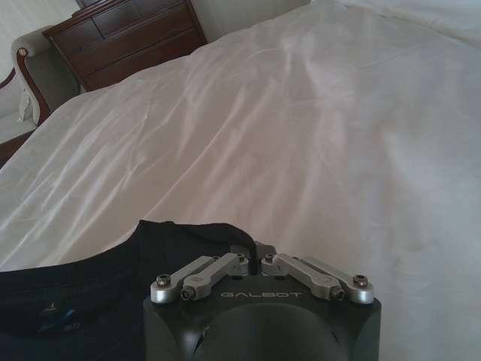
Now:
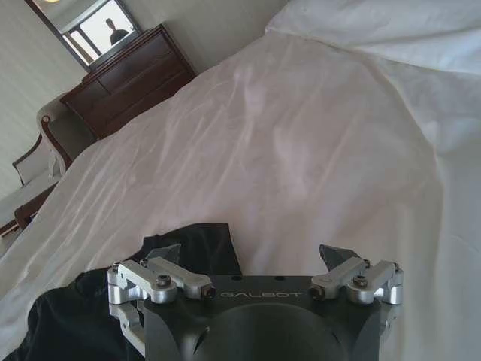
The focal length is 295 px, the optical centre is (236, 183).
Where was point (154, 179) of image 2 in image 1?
[175, 165]
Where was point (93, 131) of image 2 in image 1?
[78, 78]
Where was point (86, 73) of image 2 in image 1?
[78, 8]
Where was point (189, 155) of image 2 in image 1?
[230, 140]
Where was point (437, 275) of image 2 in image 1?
out of view
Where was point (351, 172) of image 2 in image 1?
out of view
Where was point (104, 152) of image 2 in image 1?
[96, 108]
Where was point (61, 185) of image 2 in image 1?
[34, 141]
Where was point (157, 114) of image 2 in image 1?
[170, 73]
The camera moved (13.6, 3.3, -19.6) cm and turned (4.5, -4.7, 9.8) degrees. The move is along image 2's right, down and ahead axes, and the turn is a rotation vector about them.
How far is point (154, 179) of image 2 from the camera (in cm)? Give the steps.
In image 1: (175, 165)
Lens distortion: small
Without the rotation = (175, 165) rotated by (-4.5, 4.7, -9.8) degrees = (200, 197)
Shift in x = 200 - 154 = 46 px
Pixels from centre = 200 - 236 = -36 px
Depth = (focal length * move right - pixels from centre * move ahead) / shift = (295 * 13.6 - (-36) * (-19.6)) / 46 = (4012 - 705.6) / 46 = 3306.4 / 46 = 71.9 cm
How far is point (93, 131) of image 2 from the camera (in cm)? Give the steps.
In image 1: (78, 78)
Lens distortion: small
Without the rotation = (78, 78) rotated by (-4.5, 4.7, -9.8) degrees = (98, 131)
Shift in x = 98 - 93 = 5 px, too small to triangulate
Depth ≈ 280.8 cm
